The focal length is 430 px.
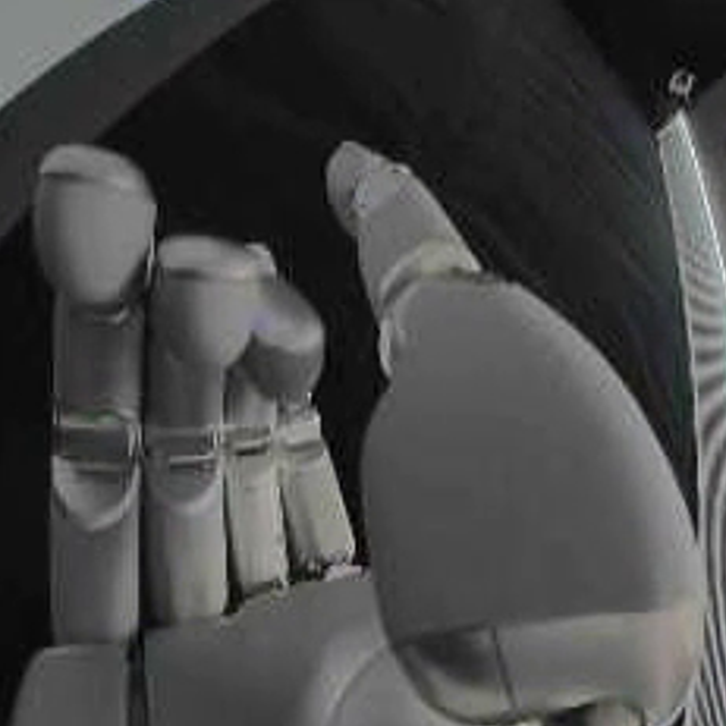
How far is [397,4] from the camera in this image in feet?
3.628

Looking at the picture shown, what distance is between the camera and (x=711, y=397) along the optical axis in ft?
4.259

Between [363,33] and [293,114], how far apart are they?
37.6 centimetres

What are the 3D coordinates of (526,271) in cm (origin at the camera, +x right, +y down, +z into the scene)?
(42.2, -18.5, 102.7)

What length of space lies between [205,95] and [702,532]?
5.522 feet

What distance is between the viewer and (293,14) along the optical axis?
872mm

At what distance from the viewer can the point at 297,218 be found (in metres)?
0.734

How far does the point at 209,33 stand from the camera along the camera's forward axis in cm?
35.5

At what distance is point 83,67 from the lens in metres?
0.219

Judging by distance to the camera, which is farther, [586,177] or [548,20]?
[548,20]

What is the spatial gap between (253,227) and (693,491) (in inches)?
60.05

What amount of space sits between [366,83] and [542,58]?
1137 mm

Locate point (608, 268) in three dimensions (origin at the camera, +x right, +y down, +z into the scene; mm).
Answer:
(835, -248, 1277)

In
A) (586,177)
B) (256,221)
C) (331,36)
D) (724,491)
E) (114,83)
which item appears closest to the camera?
(114,83)

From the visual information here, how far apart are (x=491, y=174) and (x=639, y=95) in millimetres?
2195

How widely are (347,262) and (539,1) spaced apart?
2.015 metres

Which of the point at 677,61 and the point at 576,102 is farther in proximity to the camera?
the point at 677,61

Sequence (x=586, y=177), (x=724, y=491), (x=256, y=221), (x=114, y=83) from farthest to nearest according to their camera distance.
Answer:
(x=586, y=177), (x=724, y=491), (x=256, y=221), (x=114, y=83)

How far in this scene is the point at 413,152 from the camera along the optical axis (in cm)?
93.2

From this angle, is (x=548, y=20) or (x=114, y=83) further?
(x=548, y=20)

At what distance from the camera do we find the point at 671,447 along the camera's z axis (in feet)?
3.929

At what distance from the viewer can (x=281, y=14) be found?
0.850 metres

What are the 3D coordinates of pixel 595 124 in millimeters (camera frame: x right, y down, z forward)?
(1080, -870, 1645)
